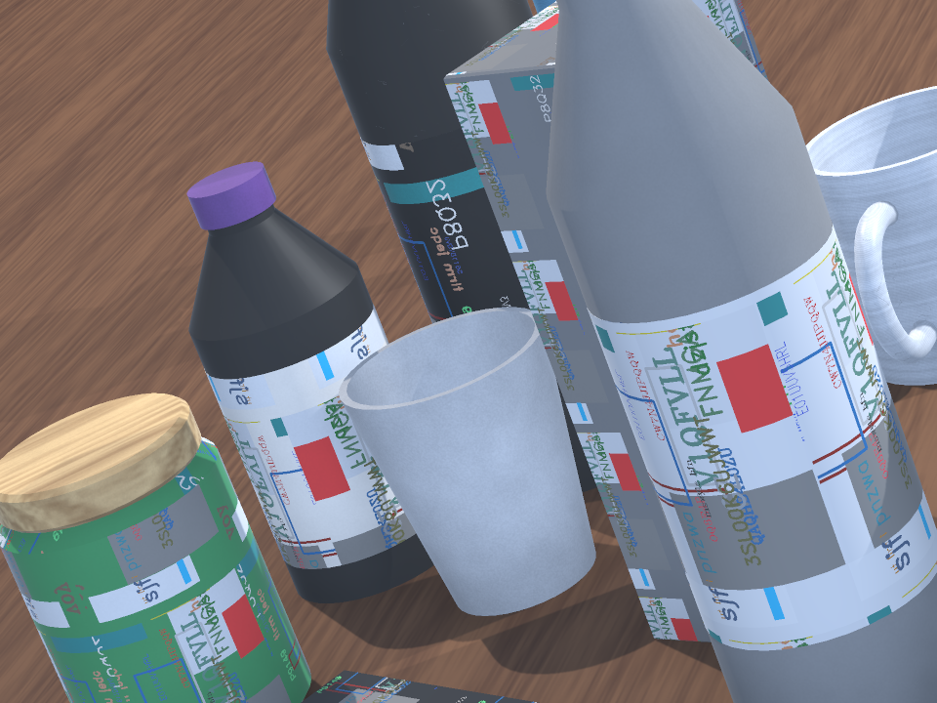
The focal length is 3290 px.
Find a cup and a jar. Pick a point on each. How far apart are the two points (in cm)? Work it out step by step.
Cup: pixel (478, 456), depth ≈ 113.5 cm
Jar: pixel (143, 561), depth ≈ 110.0 cm
Gap across the image ≈ 11.7 cm
Depth gap = 113.5 − 110.0 = 3.5 cm
Distance = √(gap across the image² + depth gap²) = √(11.7² + 3.5²) = 12.2 cm
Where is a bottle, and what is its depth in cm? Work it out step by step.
Position in the image: (287, 384)
Opposite edges: (221, 170), (390, 588)
Size in the image = √((390 − 221)² + (588 − 170)²) = 451 px
True size ≈ 16.7 cm
Distance from the camera = focal length × true size / size in the image = 3290 × 16.7 / 451 = 121.8 cm
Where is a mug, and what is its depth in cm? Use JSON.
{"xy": [888, 224], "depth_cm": 118.5}
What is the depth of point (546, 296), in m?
1.055
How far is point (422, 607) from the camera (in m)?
1.197
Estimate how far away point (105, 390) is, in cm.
156.0
